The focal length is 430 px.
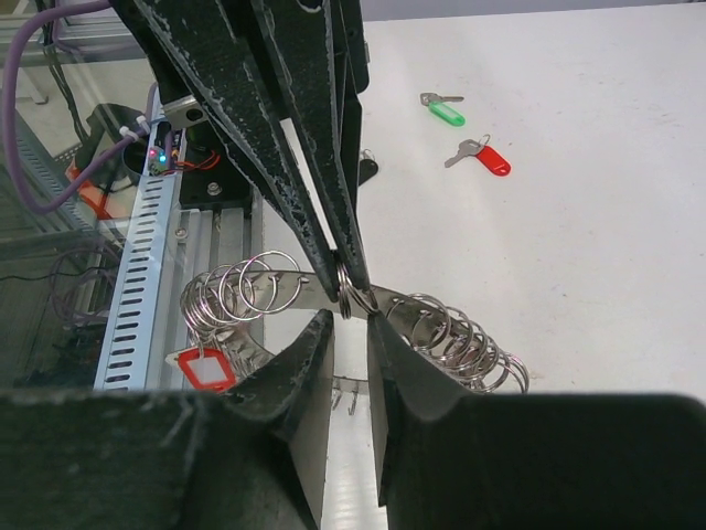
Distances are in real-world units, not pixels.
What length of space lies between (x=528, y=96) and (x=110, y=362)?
52.9cm

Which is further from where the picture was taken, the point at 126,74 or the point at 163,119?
the point at 126,74

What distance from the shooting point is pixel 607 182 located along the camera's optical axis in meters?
0.440

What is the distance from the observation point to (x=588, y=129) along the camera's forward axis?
48.8 centimetres

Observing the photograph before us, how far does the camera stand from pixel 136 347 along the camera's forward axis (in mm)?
336

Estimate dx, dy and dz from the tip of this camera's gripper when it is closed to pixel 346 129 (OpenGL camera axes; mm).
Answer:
(-1, 68, -7)

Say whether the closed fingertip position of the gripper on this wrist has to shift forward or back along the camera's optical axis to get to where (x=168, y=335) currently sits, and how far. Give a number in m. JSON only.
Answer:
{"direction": "forward", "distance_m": 0.193}

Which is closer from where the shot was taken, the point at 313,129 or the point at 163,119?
the point at 313,129

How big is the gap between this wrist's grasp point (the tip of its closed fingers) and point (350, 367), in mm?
186

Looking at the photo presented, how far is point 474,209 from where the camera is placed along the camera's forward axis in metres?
0.418

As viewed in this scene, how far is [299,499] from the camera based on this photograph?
69mm

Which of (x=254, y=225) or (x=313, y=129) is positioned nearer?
(x=313, y=129)

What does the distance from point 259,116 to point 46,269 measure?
40.19 inches

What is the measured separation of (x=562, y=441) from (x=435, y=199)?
40.6cm

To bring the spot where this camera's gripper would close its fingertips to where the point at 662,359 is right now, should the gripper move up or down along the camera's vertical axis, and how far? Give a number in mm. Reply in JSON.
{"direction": "down", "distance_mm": 53}

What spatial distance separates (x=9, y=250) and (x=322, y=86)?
965 mm

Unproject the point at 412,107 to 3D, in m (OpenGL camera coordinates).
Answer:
(0.068, 0.191, -0.510)

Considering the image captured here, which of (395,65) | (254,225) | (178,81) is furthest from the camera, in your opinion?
(395,65)

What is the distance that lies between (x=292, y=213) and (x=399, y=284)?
0.843 feet

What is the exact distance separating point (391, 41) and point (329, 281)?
1.877 feet

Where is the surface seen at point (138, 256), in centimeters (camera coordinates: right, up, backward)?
(-19.6, 1.0, -38.6)

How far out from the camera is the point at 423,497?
0.179 feet

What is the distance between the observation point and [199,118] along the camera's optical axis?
0.167 meters

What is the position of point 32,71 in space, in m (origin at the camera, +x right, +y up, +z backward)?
(-0.494, 0.302, -0.653)

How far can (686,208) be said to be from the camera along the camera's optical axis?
0.421 metres

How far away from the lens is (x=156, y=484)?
30 mm

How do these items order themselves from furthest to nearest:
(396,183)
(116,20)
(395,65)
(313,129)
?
(116,20), (395,65), (396,183), (313,129)
